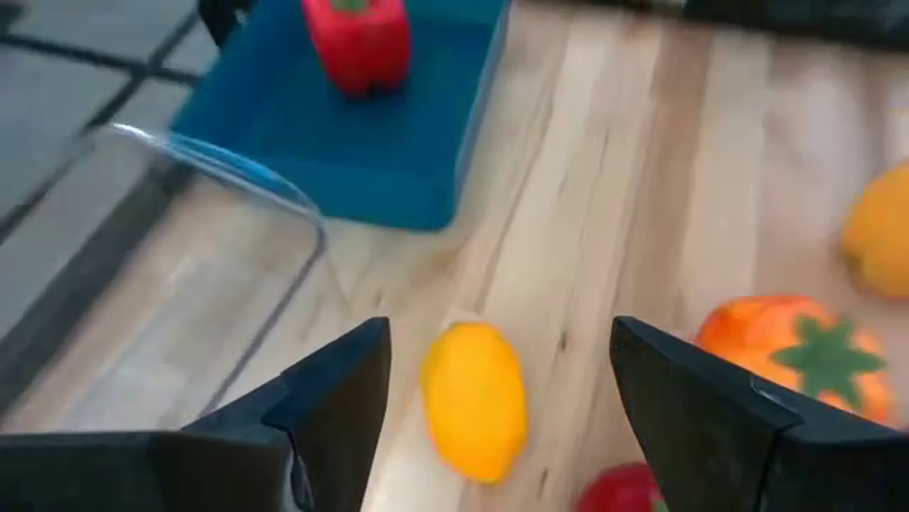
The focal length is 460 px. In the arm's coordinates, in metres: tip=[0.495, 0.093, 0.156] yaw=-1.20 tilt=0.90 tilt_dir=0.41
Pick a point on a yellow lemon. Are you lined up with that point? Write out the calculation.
Yellow lemon: at (476, 398)
Where the gripper would land if lowered straight down: (494, 435)
Offset right in the picture ≈ -0.007 m
Offset up in the picture ≈ 0.016 m
Picture right, in the arm's axes = (cos(yaw), sin(yaw)) = (cos(-1.20), sin(-1.20)) = (0.362, -0.932)
Picture up, in the arm's axes = (-sin(yaw), cos(yaw)) = (0.932, 0.362)
Move = offset right · picture right + offset up · picture up = -0.007 · (0.362, -0.932) + 0.016 · (0.932, 0.362) = (0.012, 0.012) m
Target = tip + move = (0.495, 0.093) + (0.012, 0.012) = (0.507, 0.105) m
Distance to move = √(0.012² + 0.012²) = 0.017 m
Lined up (within 0.02 m)? 0.017 < 0.02, so yes
